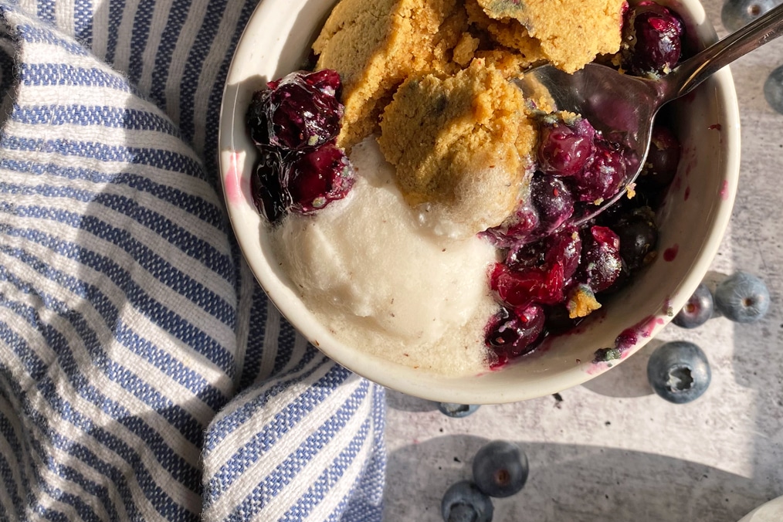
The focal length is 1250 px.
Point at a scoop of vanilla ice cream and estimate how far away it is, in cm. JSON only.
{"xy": [391, 275], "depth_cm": 27.3}
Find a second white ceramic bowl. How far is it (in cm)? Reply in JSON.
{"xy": [693, 123], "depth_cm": 29.5}
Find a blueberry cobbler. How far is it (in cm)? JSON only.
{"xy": [462, 151], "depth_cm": 26.2}
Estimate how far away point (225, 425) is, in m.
0.31
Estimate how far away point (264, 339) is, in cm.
32.4
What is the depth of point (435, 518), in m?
0.34
